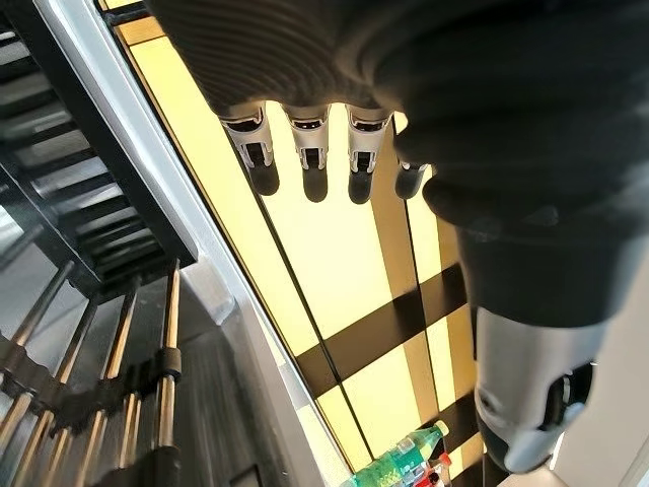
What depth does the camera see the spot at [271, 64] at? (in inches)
3
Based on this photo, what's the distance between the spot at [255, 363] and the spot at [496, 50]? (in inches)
13
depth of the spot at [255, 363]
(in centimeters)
33
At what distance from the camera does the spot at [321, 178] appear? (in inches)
7
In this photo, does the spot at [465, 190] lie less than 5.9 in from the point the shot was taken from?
Yep
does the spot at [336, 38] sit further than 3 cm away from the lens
Yep
